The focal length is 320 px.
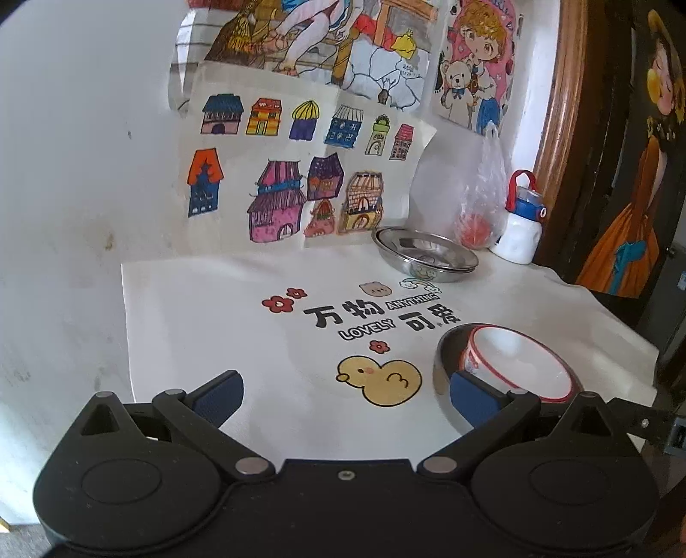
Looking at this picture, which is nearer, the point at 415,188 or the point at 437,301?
the point at 437,301

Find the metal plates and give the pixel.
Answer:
(424,255)

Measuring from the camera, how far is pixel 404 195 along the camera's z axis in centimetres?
53.0

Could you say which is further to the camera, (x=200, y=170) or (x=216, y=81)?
(x=200, y=170)

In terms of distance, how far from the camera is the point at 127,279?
0.29 meters

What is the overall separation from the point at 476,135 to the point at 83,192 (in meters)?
0.67

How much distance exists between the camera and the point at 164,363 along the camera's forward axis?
215 millimetres

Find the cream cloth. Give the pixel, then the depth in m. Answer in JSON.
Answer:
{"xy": [240, 326], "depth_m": 0.275}

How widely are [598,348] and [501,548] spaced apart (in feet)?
1.57

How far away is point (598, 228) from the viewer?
76.8cm

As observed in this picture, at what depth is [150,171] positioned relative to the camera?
11.35 inches

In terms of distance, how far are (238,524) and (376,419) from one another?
18.4cm

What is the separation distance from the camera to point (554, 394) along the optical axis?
172 millimetres

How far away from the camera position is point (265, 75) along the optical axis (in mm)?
303

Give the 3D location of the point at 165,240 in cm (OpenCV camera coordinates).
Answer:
(-21.7, -6.7, 33.8)

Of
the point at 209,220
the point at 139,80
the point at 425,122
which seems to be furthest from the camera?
the point at 425,122

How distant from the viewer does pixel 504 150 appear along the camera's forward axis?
641mm

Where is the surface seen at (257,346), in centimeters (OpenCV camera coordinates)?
(-7.3, 4.2, 25.8)

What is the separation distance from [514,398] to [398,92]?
0.47 metres
